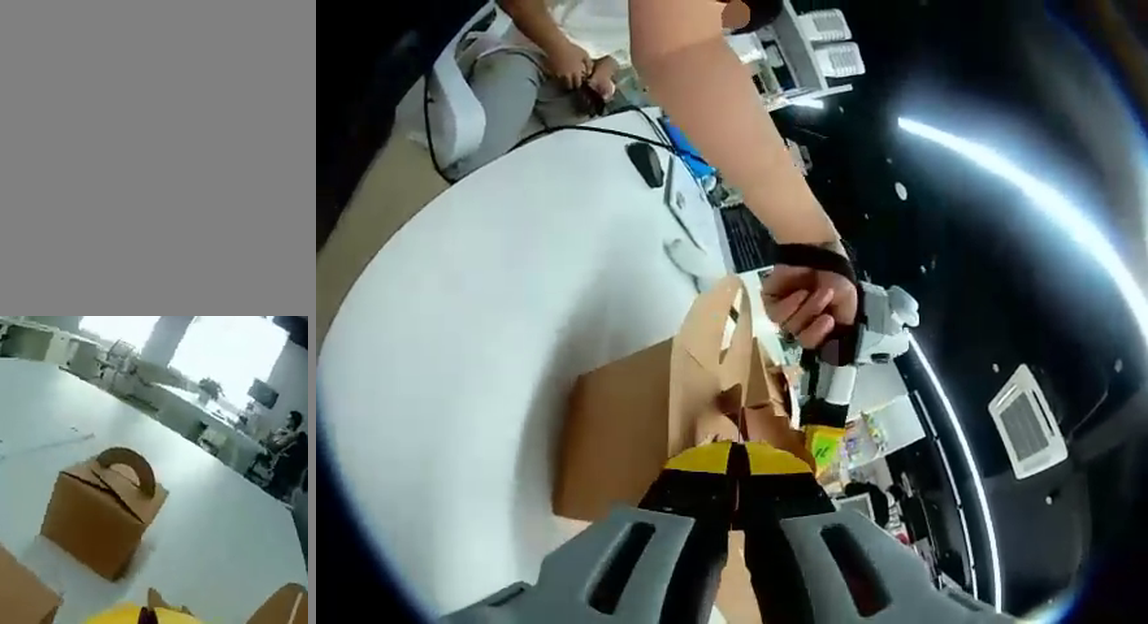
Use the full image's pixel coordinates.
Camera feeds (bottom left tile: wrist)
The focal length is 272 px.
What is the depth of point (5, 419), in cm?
46.2
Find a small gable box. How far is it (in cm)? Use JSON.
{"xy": [103, 507], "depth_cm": 24.4}
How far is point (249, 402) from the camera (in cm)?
398.9
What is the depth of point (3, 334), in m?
3.082
